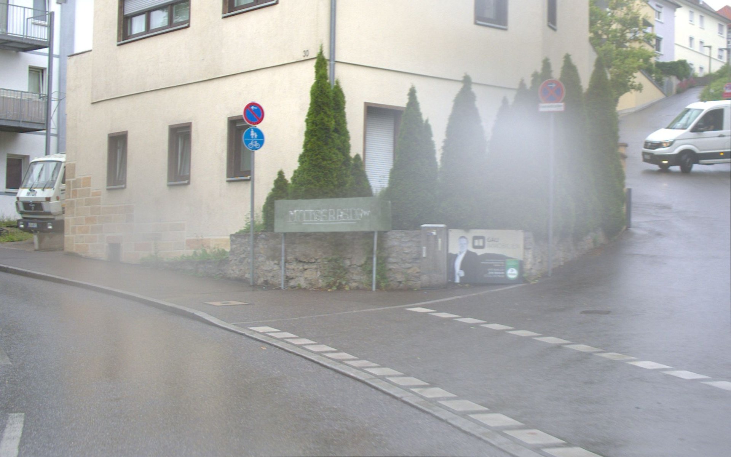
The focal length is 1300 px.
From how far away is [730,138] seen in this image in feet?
140

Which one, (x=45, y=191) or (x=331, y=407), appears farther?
(x=45, y=191)

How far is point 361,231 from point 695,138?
960 inches

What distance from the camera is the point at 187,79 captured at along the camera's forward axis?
27.2 m

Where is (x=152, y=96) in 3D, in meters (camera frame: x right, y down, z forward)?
(-4.57, -2.73, 28.29)

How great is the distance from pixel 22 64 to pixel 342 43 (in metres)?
20.3

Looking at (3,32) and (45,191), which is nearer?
(45,191)

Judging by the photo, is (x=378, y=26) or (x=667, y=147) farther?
(x=667, y=147)

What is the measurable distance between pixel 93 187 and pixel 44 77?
42.2 ft

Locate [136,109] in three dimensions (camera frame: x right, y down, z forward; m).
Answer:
(-5.02, -2.50, 28.83)

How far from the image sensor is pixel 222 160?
2598cm

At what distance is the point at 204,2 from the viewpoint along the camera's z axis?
26.7 meters

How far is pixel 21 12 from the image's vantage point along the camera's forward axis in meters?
41.0

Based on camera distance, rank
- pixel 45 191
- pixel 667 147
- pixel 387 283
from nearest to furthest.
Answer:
pixel 387 283
pixel 45 191
pixel 667 147

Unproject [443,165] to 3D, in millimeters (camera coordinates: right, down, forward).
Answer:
(1293, -934, 21004)

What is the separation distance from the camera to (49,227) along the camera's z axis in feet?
111

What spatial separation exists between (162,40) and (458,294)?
10535 mm

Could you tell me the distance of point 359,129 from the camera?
78.2 ft

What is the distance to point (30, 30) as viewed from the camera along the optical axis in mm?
41136

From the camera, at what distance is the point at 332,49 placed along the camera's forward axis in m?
22.6

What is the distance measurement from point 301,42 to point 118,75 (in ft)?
23.3

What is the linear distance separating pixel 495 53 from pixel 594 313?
33.5 ft

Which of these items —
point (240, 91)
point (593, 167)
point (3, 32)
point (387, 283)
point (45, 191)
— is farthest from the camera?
point (3, 32)
